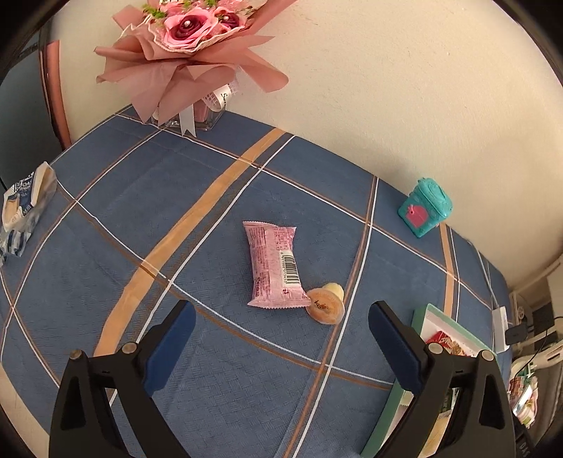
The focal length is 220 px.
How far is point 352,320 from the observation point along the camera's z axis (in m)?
0.25

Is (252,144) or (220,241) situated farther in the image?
(252,144)

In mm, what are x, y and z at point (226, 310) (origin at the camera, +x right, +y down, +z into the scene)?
(-58, 73, 219)

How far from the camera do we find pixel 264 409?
17.2cm

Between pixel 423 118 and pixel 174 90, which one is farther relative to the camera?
pixel 423 118

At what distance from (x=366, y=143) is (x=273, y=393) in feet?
1.47

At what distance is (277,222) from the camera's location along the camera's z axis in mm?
294

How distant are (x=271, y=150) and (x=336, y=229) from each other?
19.2 centimetres

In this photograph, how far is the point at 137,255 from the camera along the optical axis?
0.722ft

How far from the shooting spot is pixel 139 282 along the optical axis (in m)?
0.21

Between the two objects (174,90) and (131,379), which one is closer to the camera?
(131,379)

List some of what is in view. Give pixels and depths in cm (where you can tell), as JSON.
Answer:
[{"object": "small jelly cup", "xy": [326, 303], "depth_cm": 22.3}, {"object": "pink bouquet", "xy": [190, 53]}, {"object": "blue-white packet", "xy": [25, 211]}, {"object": "pink snack packet", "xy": [273, 264], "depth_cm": 22.5}, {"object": "teal toy box", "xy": [426, 208], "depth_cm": 31.7}]

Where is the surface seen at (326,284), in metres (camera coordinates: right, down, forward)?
(0.057, 0.052, 0.264)

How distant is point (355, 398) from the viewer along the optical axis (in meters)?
0.19

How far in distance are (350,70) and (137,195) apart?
0.42 meters

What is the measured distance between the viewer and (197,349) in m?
0.19

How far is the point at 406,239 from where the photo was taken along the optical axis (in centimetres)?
34.4

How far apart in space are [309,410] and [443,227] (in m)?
0.48
